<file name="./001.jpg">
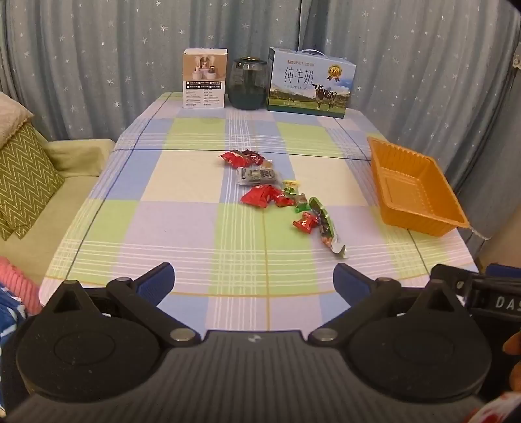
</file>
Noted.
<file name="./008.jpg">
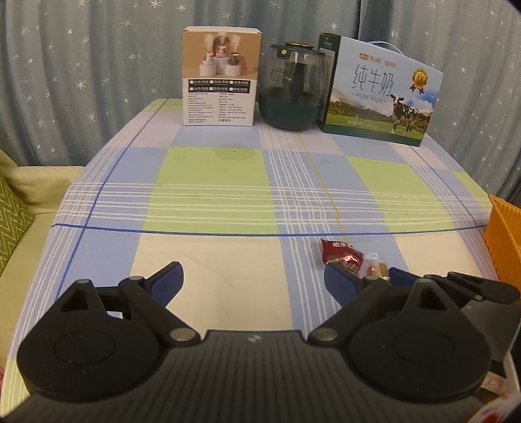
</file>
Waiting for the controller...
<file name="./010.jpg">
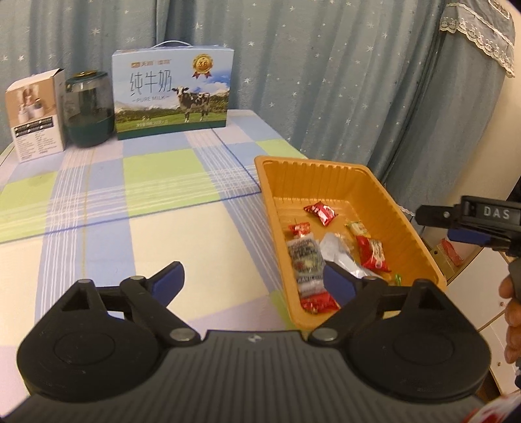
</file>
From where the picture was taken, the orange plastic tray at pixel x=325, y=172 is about 40 centimeters away.
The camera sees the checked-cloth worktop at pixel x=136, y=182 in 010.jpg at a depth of 38 centimeters.
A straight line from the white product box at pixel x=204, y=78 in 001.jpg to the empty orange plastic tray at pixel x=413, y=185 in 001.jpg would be 67 centimeters long.
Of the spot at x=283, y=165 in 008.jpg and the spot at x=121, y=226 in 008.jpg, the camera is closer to the spot at x=121, y=226 in 008.jpg.
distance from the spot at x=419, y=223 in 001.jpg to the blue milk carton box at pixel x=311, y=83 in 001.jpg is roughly 54 centimeters
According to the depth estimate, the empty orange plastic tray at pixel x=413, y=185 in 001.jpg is 53 centimeters from the camera.
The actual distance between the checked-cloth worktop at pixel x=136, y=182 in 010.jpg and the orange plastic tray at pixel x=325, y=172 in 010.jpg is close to 32 centimeters.
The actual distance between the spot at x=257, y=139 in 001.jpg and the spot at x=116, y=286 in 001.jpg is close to 55 centimeters.
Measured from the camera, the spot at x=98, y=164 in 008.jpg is 32 centimeters away.
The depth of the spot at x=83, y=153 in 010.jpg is 42 centimeters.
